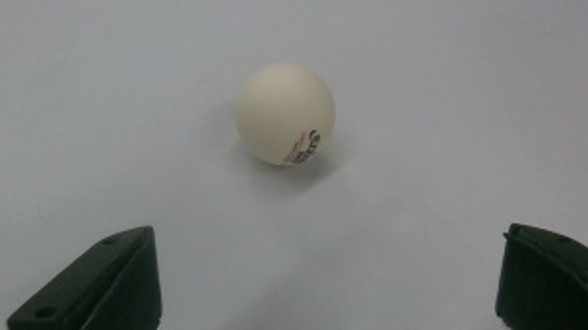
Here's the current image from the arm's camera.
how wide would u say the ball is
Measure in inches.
1.5
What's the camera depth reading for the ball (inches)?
6.1
